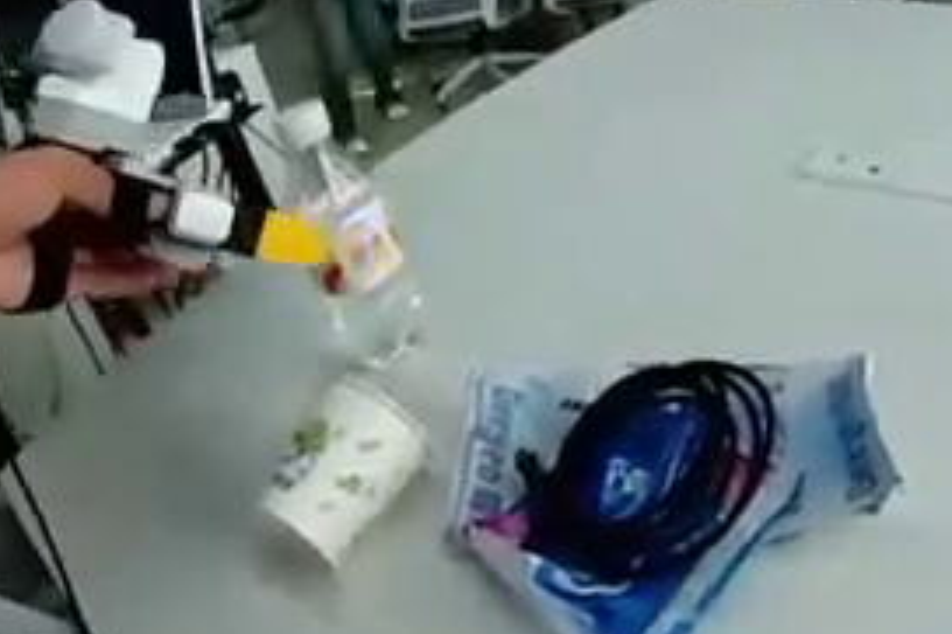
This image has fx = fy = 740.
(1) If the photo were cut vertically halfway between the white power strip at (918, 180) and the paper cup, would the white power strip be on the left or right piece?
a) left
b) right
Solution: b
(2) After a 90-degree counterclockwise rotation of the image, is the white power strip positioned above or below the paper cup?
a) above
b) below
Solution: a
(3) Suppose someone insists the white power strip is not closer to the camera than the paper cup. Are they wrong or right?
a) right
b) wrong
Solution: a
